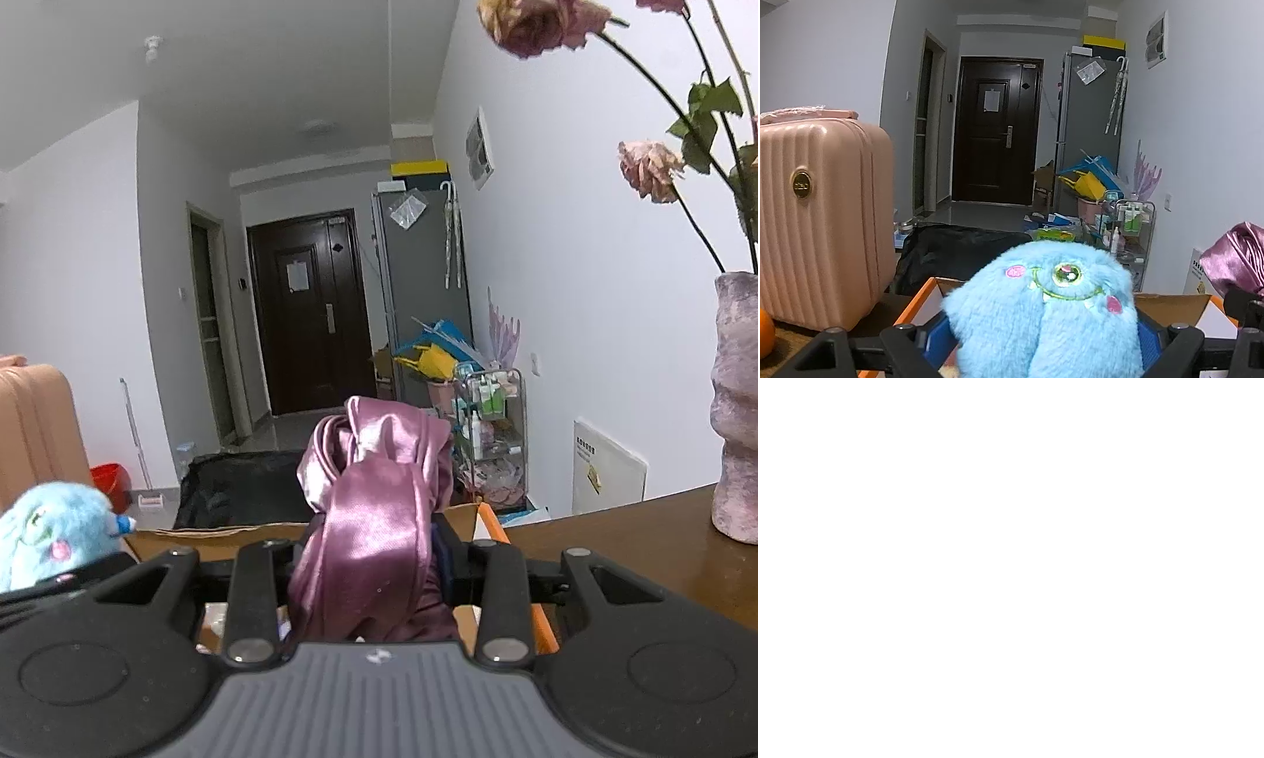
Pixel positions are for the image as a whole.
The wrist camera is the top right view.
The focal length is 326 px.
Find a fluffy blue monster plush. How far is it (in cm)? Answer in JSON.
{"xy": [1050, 323], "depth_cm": 11.8}
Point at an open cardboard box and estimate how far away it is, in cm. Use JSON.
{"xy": [1172, 304], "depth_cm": 34.7}
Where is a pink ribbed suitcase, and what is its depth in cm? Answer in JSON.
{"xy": [789, 218], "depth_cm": 24.8}
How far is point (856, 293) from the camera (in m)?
0.294
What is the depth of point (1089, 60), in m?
2.553
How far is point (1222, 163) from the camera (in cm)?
113.0
